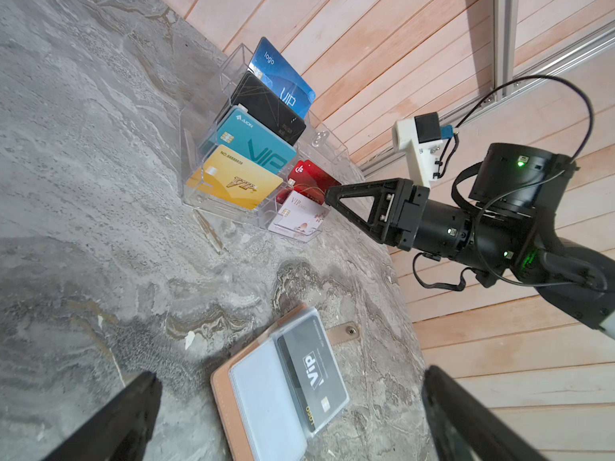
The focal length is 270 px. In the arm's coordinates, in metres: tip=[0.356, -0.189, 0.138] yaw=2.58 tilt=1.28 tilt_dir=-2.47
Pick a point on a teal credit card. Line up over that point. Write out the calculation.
Teal credit card: at (242, 133)
Where the gripper would land: (125, 414)
Gap right in the image ≈ -0.002 m
Gap up in the image ≈ 0.189 m
Image right, in the arm's axes = (cos(yaw), sin(yaw)) = (cos(2.58), sin(2.58)) = (-0.846, 0.533)
Image up, in the arm's axes = (-sin(yaw), cos(yaw)) = (-0.533, -0.846)
Move = gap right · image right + gap up · image up = -0.002 · (-0.846, 0.533) + 0.189 · (-0.533, -0.846) = (-0.099, -0.161) m
New position = tip + move = (0.356, -0.189) + (-0.099, -0.161) = (0.257, -0.350) m
Distance to move = √((-0.099)² + (-0.161)²) = 0.189 m
Lined up before moving (within 0.02 m)? 0.189 ≥ 0.02, so no
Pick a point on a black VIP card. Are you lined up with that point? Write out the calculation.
Black VIP card: at (253, 95)
Where the gripper would land: (125, 414)
Gap right in the image ≈ -0.012 m, ignoring height (the point only appears right of the landing spot because of the viewpoint)
Gap up in the image ≈ 0.210 m
Image right, in the arm's axes = (cos(yaw), sin(yaw)) = (cos(2.58), sin(2.58)) = (-0.846, 0.533)
Image up, in the arm's axes = (-sin(yaw), cos(yaw)) = (-0.533, -0.846)
Move = gap right · image right + gap up · image up = -0.012 · (-0.846, 0.533) + 0.210 · (-0.533, -0.846) = (-0.102, -0.184) m
New position = tip + move = (0.356, -0.189) + (-0.102, -0.184) = (0.254, -0.373) m
Distance to move = √((-0.102)² + (-0.184)²) = 0.210 m
Lined up (within 0.02 m)? 0.210 ≥ 0.02, so no
